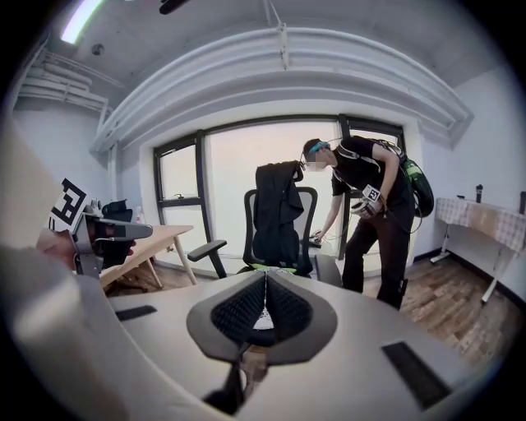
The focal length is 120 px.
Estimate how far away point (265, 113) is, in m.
1.07
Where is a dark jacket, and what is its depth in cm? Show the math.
Position in the image: (278, 205)
Endpoints: (254, 213), (300, 214)
Size in pixels = √((300 - 254)² + (214 - 213)²) = 46 px
Physical size ≈ 29.8 cm
Depth = focal length × physical size / size in pixels = 120 × 29.8 / 46 = 77.7 cm
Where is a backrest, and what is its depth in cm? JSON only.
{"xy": [307, 193], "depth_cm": 74.3}
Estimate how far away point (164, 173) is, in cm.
154.6
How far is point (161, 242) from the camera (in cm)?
62.9
